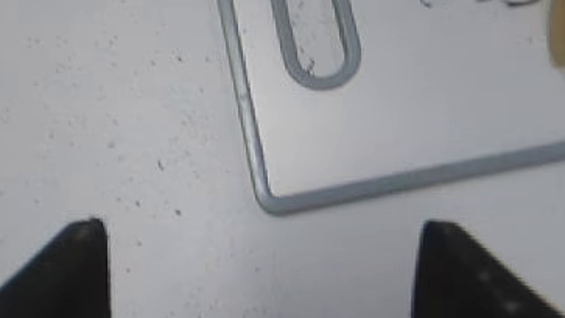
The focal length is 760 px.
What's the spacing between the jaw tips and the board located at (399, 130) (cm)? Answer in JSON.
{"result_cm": 26.4}
